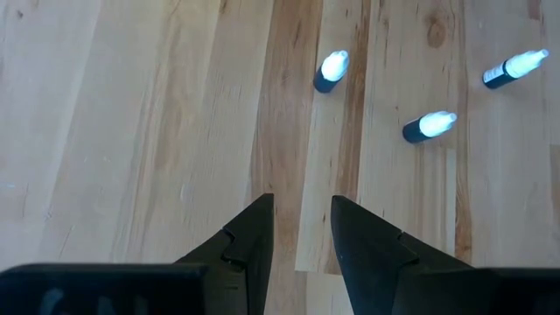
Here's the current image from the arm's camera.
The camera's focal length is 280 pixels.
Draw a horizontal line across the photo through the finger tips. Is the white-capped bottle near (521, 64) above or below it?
The white-capped bottle near (521, 64) appears above the finger tips in the photo.
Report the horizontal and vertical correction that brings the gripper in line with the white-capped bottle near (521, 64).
18.7 centimetres to the right and 5.1 centimetres up to line up with the white-capped bottle near (521, 64).
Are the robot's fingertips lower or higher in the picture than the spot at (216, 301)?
The robot's fingertips are higher in the picture.
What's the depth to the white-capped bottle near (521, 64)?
The depth is 23.1 centimetres.
